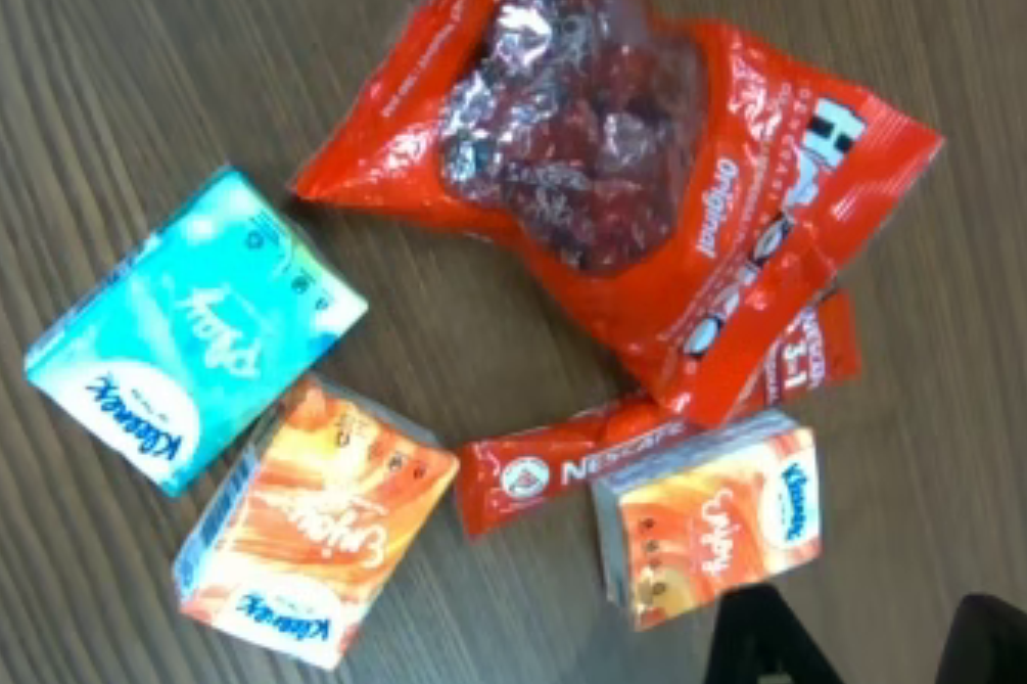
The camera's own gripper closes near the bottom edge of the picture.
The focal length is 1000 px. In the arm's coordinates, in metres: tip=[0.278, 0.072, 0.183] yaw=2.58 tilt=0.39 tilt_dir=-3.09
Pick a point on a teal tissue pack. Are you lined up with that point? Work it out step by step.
Teal tissue pack: at (194, 326)
Where the gripper would land: (229, 287)
Offset right in the image ~ -0.009 m
Offset up in the image ~ -0.010 m
Image right, in the arm's axes = (cos(yaw), sin(yaw)) = (cos(2.58), sin(2.58)) = (-0.846, 0.533)
Image up, in the arm's axes = (-sin(yaw), cos(yaw)) = (-0.533, -0.846)
Move = offset right * image right + offset up * image up = -0.009 * (-0.846, 0.533) + (-0.010) * (-0.533, -0.846) = (0.013, 0.004) m
Goal = tip + move = (0.278, 0.072) + (0.013, 0.004) = (0.291, 0.076) m
Distance to move = sqrt(0.013**2 + 0.004**2) = 0.014 m
Lined up (within 0.02 m)? 0.014 < 0.02, so yes
